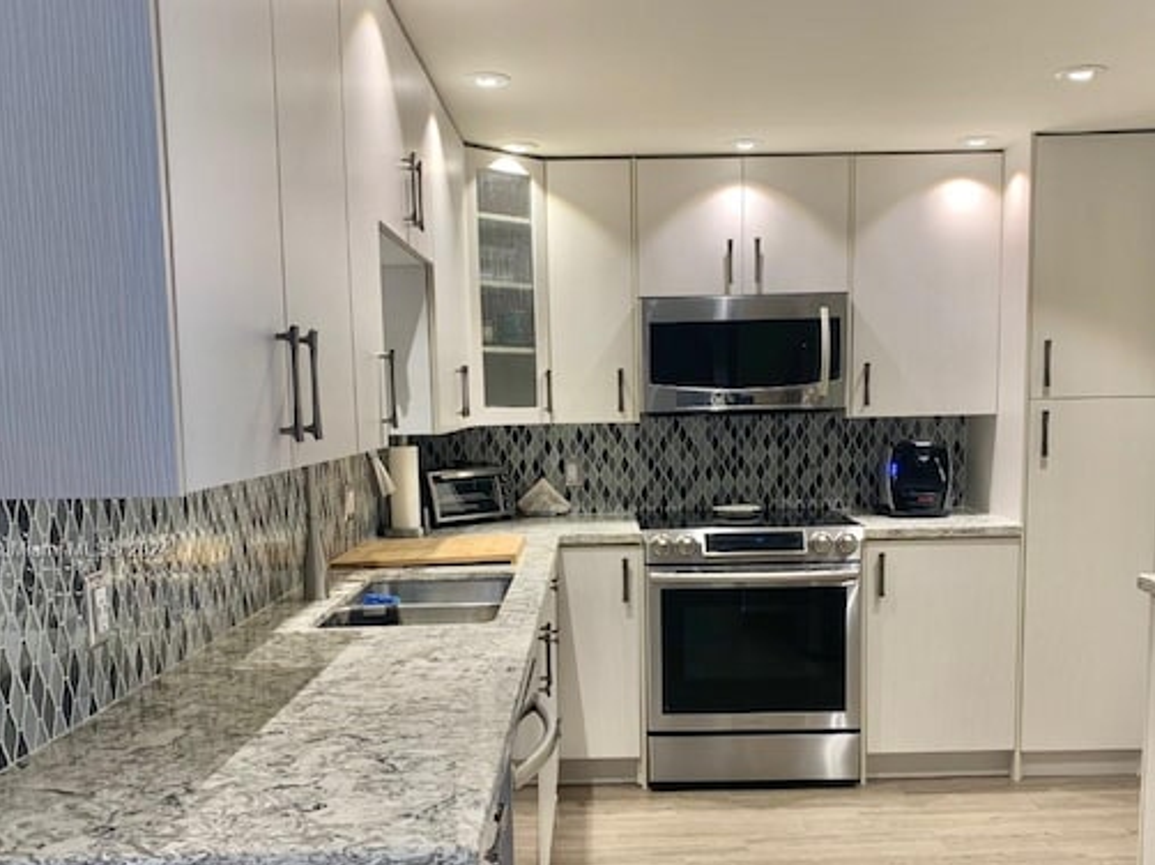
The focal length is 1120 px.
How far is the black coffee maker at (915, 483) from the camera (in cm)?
425.8
